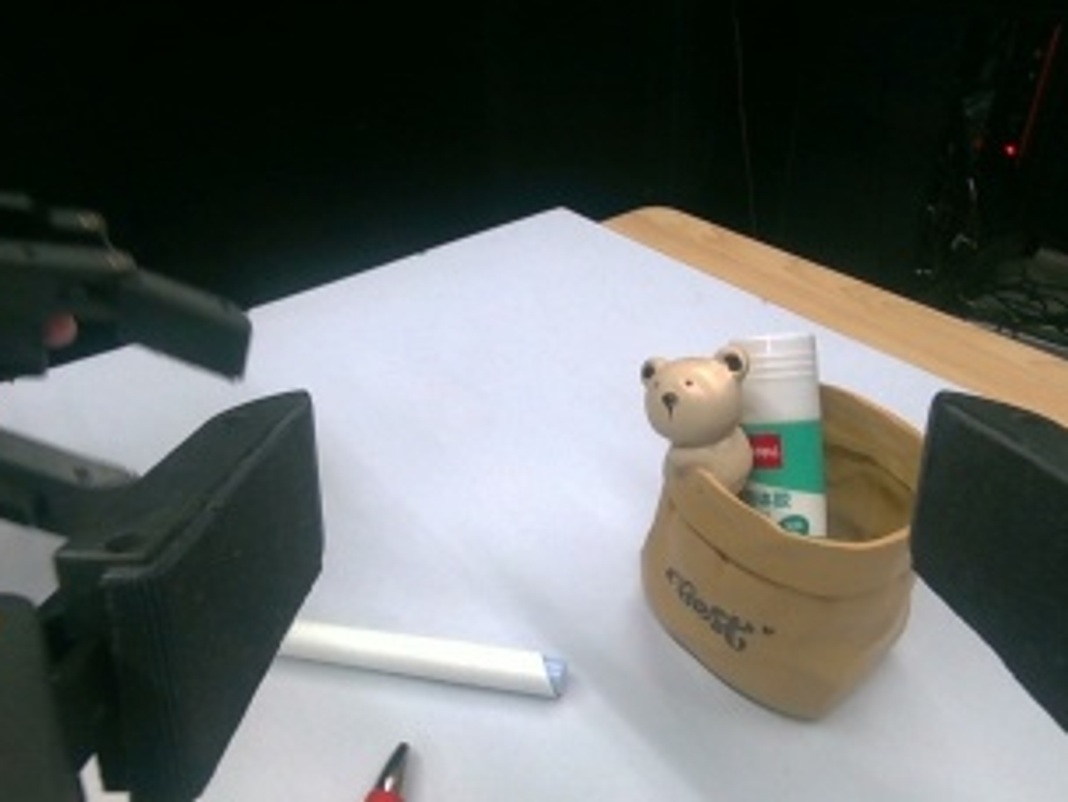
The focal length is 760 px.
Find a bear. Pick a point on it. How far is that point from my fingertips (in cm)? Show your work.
Where the fingertips would meet: pixel (595, 426), depth: about 11.2 cm
Bear: pixel (695, 386), depth: about 20.6 cm
Ahead = object depth - fingertip depth = 20.6 - 11.2 = 9.4 cm
Right of the fingertips: about 3.5 cm
Down from the fingertips: about -0.5 cm
Distance = sqrt(ahead^2 + right^2 + down^2) = sqrt(9.4^2 + 3.5^2 + (-0.5)^2) = 10.0 cm
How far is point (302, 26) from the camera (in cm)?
102.9
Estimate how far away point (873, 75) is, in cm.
132.6
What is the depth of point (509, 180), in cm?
133.2
